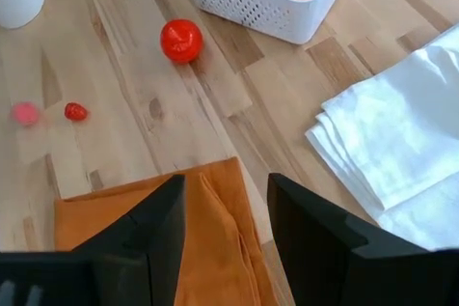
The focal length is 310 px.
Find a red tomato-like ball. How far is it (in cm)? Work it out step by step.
Position in the image: (181, 36)
Edge pixels: (181, 19), (181, 63)
Size in pixels = 63 − 19 = 44 px
True size ≈ 5.3 cm
Distance = focal length × true size ÷ size in pixels = 310 × 5.3 ÷ 44 = 37.3 cm
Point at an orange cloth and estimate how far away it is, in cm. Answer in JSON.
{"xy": [225, 273], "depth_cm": 30.6}
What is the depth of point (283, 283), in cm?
29.7
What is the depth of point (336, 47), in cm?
37.6
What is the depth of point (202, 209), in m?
0.330
